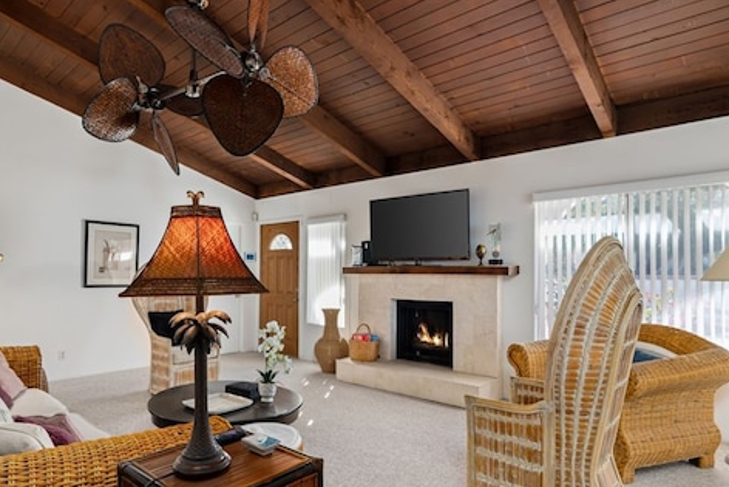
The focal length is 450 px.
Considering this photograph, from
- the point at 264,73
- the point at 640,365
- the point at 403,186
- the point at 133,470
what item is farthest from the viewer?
the point at 403,186

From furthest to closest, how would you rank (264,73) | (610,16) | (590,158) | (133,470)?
1. (590,158)
2. (610,16)
3. (264,73)
4. (133,470)

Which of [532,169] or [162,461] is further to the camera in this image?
[532,169]

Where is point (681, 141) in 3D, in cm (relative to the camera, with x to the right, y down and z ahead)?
(245, -78, 384)

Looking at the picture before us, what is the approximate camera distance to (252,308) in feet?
22.6

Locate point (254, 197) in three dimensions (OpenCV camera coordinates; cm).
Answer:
(-177, -72, 703)

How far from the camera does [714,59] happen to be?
354 centimetres

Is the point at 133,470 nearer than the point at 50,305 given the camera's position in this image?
Yes

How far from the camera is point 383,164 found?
5.68 metres

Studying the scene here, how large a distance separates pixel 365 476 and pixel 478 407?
920mm

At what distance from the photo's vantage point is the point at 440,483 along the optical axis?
8.61ft

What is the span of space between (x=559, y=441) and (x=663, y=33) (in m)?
2.87

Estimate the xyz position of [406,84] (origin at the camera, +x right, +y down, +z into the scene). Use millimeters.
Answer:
(329, -1297, 3853)

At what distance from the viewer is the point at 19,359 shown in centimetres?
282

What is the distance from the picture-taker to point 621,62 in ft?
12.0

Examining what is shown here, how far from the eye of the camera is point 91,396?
406 centimetres

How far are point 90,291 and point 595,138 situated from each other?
218 inches

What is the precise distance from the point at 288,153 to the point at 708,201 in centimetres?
426

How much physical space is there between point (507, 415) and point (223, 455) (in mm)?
1470

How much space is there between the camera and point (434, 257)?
4.96 meters

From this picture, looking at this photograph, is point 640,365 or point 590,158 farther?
point 590,158

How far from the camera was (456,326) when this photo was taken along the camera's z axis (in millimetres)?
4711

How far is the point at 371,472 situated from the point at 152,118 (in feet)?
8.17
